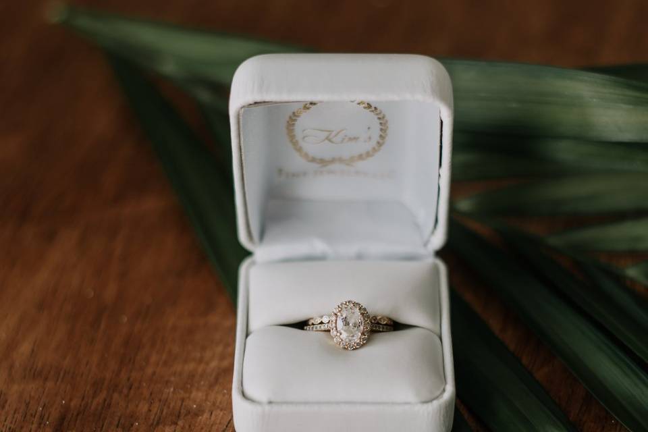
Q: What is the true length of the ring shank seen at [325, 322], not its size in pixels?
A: about 0.8 inches
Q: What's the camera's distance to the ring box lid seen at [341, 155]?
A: about 10.1 inches
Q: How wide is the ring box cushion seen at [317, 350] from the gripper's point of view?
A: about 1.6 inches
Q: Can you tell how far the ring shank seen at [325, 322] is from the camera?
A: about 9.3 inches
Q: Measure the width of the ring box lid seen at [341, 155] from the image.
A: about 1.9 inches
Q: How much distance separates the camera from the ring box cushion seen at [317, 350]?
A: about 9.2 inches
